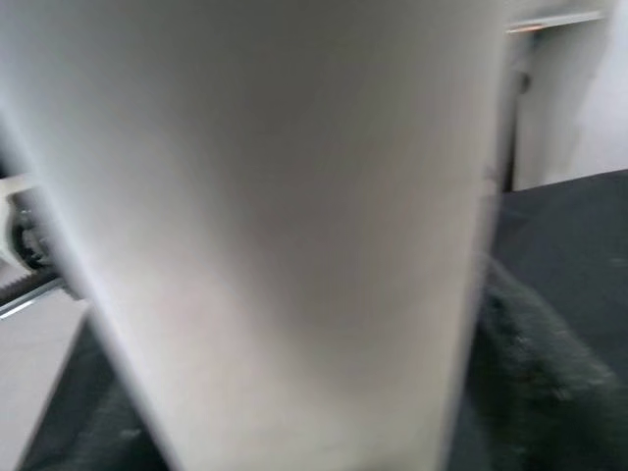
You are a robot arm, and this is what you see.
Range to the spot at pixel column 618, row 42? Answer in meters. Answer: 0.728
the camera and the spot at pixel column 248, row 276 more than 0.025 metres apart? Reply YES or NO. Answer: YES
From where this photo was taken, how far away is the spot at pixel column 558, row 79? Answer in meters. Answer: 0.843
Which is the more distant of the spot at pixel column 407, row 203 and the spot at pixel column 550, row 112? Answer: spot at pixel column 550, row 112
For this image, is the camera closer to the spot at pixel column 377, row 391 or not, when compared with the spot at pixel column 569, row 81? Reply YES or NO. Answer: YES
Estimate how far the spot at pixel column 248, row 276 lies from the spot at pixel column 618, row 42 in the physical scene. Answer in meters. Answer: 0.953
